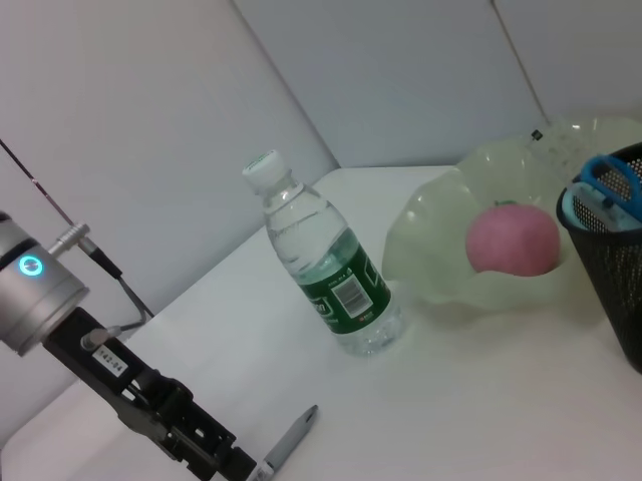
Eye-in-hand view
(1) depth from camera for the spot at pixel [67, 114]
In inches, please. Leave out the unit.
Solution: 31
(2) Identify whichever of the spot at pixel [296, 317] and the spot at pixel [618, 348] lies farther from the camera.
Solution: spot at pixel [296, 317]
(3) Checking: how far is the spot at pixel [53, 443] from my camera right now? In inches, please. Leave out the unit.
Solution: 27
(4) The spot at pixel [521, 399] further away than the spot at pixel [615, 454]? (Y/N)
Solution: Y
